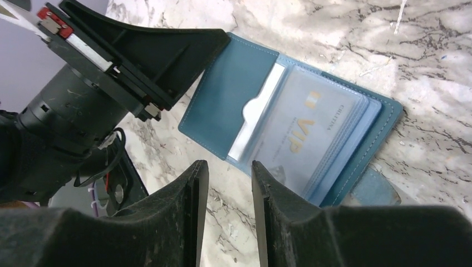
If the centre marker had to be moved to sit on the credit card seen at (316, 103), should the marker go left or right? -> Right
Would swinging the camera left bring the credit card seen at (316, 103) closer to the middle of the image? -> No
